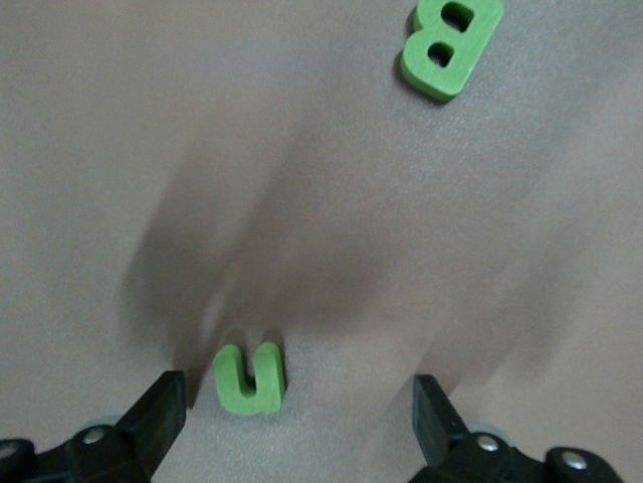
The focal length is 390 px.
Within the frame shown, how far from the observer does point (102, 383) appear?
15.0cm

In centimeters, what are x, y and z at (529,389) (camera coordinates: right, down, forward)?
(7.5, 5.2, 14.0)

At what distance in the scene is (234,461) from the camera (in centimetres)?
15.1

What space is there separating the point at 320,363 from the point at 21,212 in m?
0.123

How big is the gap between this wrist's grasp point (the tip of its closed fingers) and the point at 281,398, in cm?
2.5

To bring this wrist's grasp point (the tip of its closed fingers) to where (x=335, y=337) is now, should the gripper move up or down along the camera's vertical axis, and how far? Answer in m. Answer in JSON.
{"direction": "up", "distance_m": 0.029}

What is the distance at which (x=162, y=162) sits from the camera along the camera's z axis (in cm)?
13.5

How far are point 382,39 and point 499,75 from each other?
0.131 ft

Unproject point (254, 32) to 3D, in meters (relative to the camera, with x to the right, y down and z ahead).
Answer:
(-0.023, -0.070, 0.128)

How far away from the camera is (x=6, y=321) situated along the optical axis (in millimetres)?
148

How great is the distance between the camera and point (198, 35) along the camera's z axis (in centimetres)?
12.9

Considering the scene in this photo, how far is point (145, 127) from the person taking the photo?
134 mm

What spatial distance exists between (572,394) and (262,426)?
0.115 metres

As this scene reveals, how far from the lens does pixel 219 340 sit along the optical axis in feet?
0.472

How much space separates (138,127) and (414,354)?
0.126 metres

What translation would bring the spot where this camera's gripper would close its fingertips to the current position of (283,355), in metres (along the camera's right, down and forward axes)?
(-0.005, -0.022, -0.021)

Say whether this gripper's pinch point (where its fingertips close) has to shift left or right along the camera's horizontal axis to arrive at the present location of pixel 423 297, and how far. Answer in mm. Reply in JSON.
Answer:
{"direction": "right", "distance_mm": 45}

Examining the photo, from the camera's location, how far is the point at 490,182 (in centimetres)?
13.1

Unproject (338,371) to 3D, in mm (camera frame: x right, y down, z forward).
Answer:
(5, 46, 143)

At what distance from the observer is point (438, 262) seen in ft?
0.444

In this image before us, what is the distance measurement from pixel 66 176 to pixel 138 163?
0.027 meters

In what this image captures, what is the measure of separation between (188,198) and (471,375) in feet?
0.393
